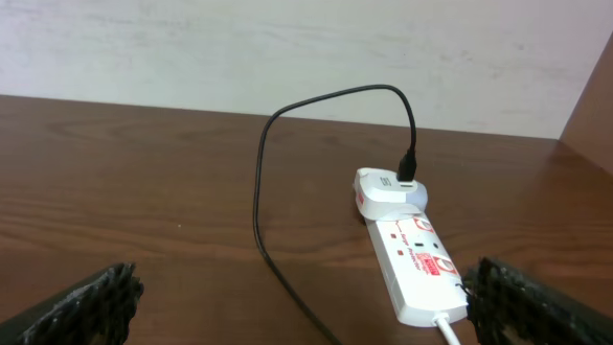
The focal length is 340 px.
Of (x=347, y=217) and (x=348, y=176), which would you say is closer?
(x=347, y=217)

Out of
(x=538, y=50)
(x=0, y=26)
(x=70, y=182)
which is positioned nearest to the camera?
(x=70, y=182)

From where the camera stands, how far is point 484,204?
17.13 inches

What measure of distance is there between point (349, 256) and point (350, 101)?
1.142ft

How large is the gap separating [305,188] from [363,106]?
25.5cm

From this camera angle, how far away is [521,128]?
66.0cm

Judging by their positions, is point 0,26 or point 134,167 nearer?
point 134,167

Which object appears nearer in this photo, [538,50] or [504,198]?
[504,198]

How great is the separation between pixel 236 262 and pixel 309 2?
0.409 metres

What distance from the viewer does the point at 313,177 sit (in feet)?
1.479

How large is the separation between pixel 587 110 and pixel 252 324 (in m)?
0.688

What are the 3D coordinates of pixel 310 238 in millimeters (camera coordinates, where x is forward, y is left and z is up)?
(349, -3, -68)

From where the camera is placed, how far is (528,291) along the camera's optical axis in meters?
0.072

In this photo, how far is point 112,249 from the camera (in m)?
0.314

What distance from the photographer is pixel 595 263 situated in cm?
35.8

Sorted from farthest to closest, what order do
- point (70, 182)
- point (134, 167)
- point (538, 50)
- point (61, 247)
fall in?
1. point (538, 50)
2. point (134, 167)
3. point (70, 182)
4. point (61, 247)

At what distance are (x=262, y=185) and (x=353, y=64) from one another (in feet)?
0.923

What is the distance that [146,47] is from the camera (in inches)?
21.01

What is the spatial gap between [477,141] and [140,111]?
59.7 cm

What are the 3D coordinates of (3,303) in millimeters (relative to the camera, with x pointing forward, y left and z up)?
(257, 237, -103)

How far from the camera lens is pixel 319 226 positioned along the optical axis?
367 millimetres

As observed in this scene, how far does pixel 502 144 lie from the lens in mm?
602

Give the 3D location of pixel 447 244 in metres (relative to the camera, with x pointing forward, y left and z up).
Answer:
(0.364, -0.149, -0.076)
